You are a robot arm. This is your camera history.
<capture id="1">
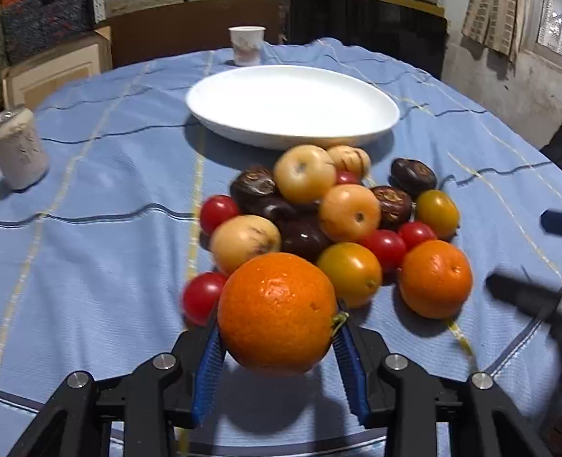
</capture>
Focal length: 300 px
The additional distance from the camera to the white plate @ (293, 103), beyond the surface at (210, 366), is 295 millimeters.
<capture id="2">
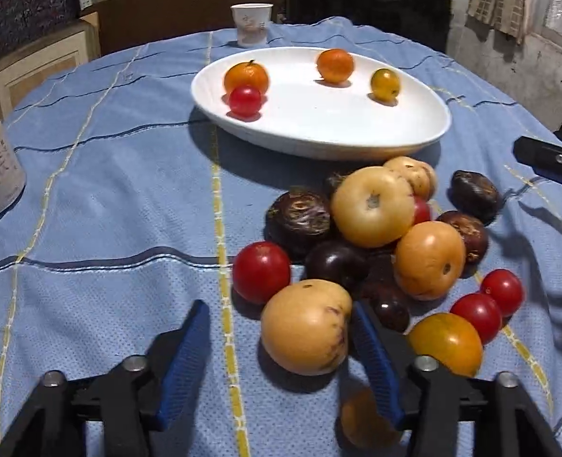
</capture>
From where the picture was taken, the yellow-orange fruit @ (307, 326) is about 104 millimeters away.
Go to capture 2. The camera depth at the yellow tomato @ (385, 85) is 285 millimeters.
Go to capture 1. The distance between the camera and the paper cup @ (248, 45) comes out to 513 millimeters.
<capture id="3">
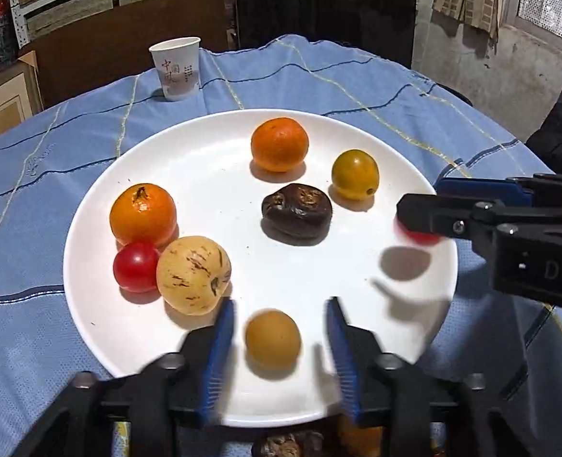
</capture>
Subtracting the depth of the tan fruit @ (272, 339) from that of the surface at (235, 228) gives 104 millimeters.
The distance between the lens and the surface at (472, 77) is 1155 millimeters.
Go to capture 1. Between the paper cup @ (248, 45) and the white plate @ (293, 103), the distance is 260 millimeters.
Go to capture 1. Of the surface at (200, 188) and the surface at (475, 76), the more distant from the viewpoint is the surface at (475, 76).
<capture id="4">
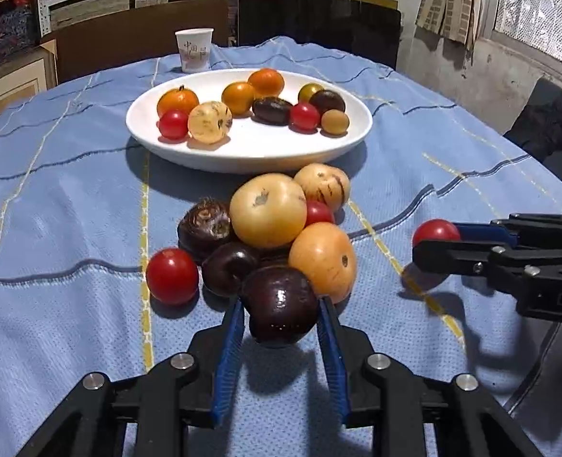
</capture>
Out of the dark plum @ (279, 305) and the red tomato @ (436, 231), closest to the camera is the dark plum.
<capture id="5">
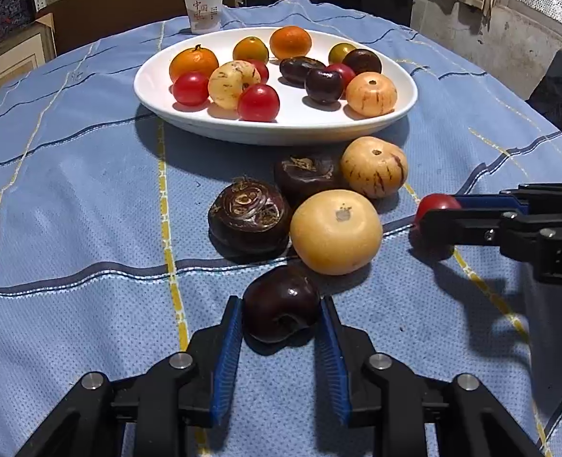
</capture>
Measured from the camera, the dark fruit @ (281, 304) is 110 millimeters away.
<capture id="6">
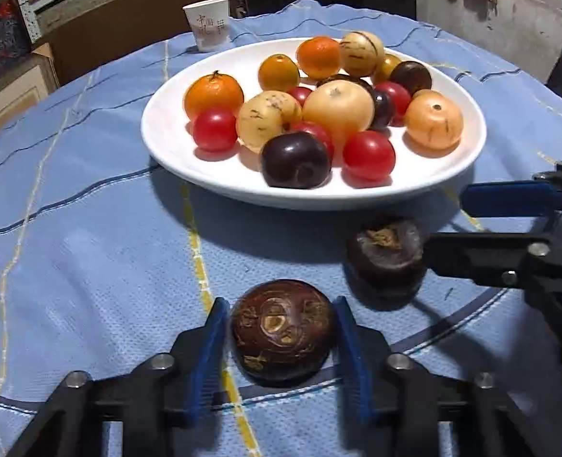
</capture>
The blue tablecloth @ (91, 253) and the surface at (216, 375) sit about 121 millimeters from each other.
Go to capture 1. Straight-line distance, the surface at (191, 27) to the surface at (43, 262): 1371 millimeters.
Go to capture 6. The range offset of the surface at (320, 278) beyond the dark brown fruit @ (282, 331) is 38 millimeters.
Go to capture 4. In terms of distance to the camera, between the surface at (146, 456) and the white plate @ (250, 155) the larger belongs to the white plate @ (250, 155).
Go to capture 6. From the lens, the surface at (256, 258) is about 149 millimeters away.
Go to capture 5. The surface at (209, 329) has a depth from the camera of 97 millimeters.
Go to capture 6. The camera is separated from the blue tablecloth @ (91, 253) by 156 millimeters.
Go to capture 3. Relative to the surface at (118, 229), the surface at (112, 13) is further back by 629 millimeters.
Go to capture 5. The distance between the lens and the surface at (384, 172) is 157 millimeters.
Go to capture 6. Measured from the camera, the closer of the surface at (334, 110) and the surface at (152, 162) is the surface at (334, 110).
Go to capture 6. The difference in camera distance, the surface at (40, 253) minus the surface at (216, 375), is 70 millimeters.
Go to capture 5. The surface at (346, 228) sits 126 millimeters from the camera.
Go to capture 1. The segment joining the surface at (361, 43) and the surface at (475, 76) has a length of 740 millimeters.
